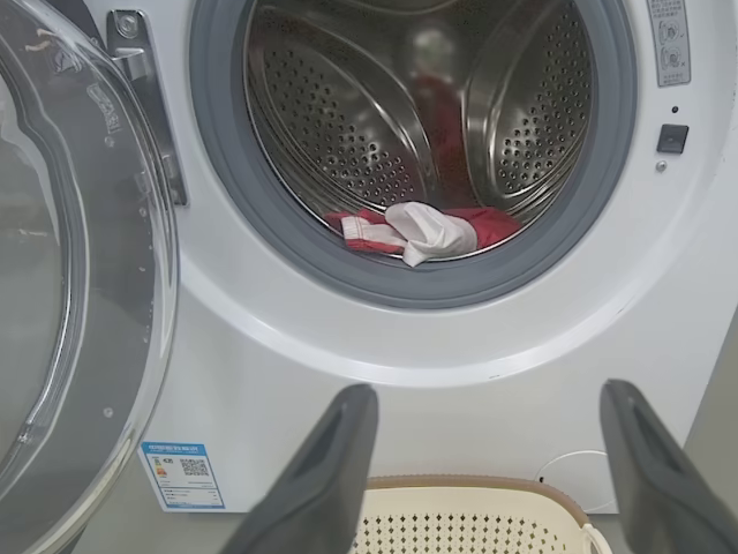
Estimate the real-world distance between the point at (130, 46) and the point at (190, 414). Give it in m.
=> The actual distance between the point at (130, 46) and the point at (190, 414) is close to 0.341 metres.
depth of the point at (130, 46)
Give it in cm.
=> Relative to the camera, the point at (130, 46) sits at a depth of 46.0 centimetres.
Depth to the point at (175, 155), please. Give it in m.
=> The point at (175, 155) has a depth from the camera of 0.491 metres.
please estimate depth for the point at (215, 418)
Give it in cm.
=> In this image, the depth of the point at (215, 418) is roughly 60.8 centimetres.
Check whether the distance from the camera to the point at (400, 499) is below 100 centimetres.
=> Yes
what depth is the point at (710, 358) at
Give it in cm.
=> The z-distance from the camera to the point at (710, 358) is 49.5 centimetres.
